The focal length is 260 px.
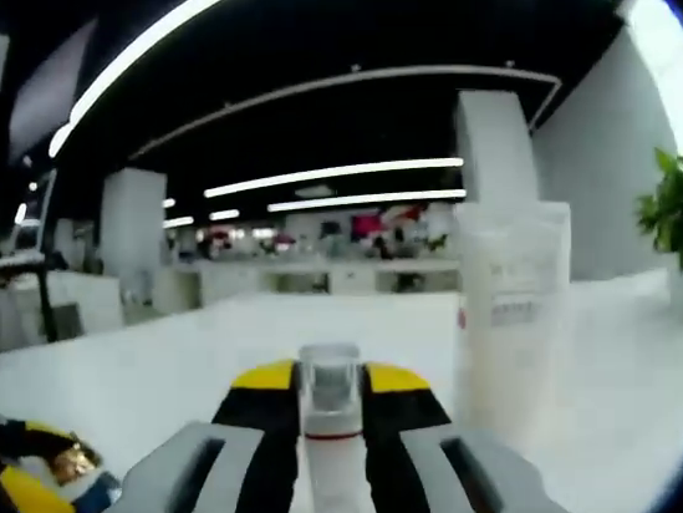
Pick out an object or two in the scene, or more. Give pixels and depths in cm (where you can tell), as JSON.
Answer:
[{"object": "tall white tube", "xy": [510, 311], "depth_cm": 9.0}, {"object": "upright clear-capped bottle", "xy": [332, 442]}]

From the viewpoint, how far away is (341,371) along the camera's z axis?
97 millimetres

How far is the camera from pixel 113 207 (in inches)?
122.11

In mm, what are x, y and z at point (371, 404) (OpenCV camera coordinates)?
(10, 49, 78)

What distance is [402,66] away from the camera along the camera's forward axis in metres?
2.04

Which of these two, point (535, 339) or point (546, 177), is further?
point (546, 177)

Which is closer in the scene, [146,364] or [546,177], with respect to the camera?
[146,364]

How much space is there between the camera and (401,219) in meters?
5.00

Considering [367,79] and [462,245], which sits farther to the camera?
[367,79]

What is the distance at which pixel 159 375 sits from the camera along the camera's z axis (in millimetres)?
289

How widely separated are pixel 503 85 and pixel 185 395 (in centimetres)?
338.2

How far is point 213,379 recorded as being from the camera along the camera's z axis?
30.7 cm

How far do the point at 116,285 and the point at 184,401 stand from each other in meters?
1.94

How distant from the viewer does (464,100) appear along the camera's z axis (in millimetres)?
2232

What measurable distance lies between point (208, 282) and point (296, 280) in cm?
106.3

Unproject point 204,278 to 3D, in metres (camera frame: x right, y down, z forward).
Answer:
(-1.555, 0.259, 2.729)

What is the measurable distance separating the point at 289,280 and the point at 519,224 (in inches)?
120.74

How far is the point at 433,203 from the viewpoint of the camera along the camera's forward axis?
489.6cm
